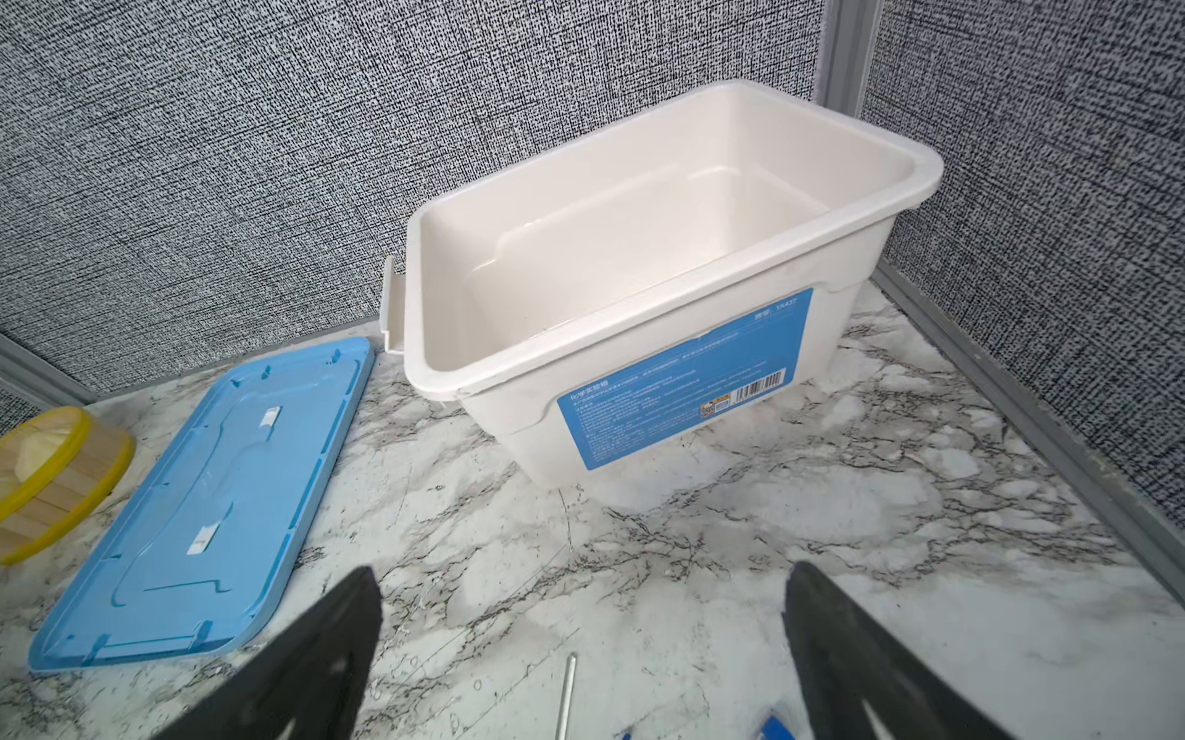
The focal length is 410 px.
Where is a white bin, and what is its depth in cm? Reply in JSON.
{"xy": [652, 337], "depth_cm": 24.8}
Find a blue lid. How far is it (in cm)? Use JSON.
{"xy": [179, 584], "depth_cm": 38.3}
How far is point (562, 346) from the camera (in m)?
0.22
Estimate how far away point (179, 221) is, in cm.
54.0
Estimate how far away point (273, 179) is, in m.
0.52
